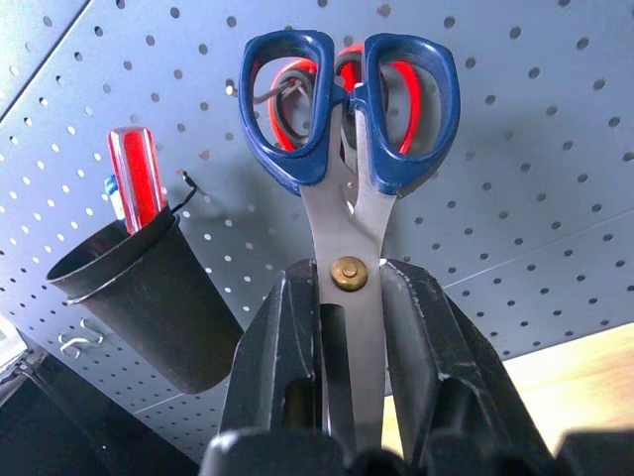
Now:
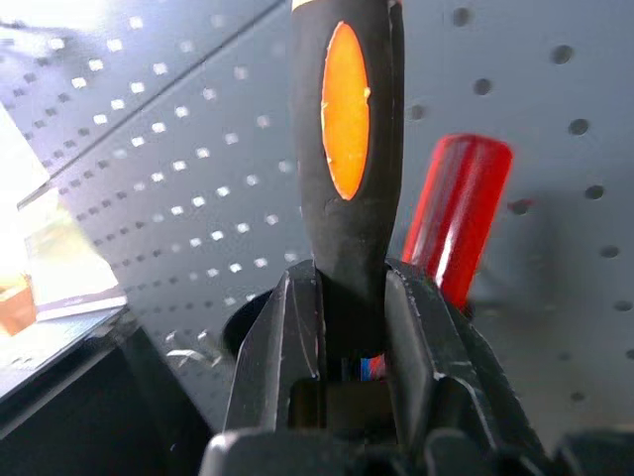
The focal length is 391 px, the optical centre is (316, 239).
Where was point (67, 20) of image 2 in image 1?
out of view
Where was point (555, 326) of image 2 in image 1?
[286, 224]
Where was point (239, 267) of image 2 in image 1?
hidden
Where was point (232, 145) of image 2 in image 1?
[53, 173]
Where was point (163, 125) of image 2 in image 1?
out of view
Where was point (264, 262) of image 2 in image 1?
hidden
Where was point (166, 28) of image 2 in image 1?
out of view
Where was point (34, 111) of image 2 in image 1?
out of view
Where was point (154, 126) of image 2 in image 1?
out of view
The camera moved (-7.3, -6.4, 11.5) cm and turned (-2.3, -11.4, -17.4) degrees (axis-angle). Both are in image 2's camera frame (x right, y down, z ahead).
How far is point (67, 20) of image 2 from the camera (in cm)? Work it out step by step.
In image 1: out of view, so can't triangulate
Estimated depth ~ 23.7 cm
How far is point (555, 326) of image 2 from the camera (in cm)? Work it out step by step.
In image 1: (286, 224)
Lens distortion: small
Without the rotation = (286, 224) rotated by (2.3, 11.4, 17.4) degrees = (371, 212)
Shift in x = 371 - 555 = -184 px
Pixels from centre = 371 - 316 = 55 px
Depth = (focal length * move right - pixels from centre * move ahead) / shift = (391 * (-7.3) - 55 * 11.5) / (-184) = (-2854.3 - 632.5) / (-184) = -3486.8 / (-184) = 18.9 cm
